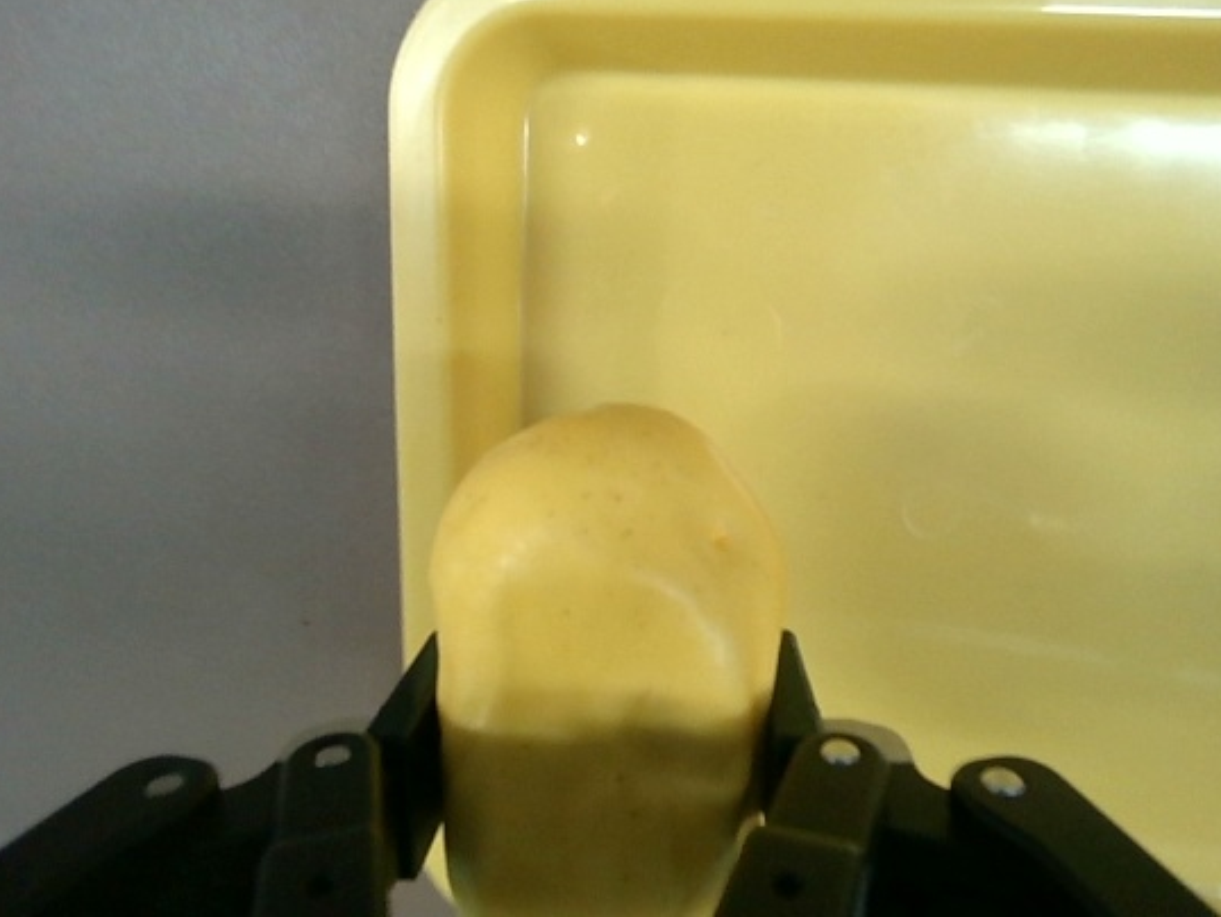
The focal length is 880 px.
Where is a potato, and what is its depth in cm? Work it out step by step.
Location: (607, 575)
Opposite edges: (441, 661), (775, 661)
Size in pixels = 775 - 441 = 334 px
Actual size ≈ 5.2 cm
Distance from the camera = focal length * actual size / size in pixels = 880 * 5.2 / 334 = 13.7 cm
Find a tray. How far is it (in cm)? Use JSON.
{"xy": [995, 246], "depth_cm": 21.9}
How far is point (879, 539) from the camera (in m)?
0.24
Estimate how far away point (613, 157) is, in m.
0.23
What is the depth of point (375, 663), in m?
0.28
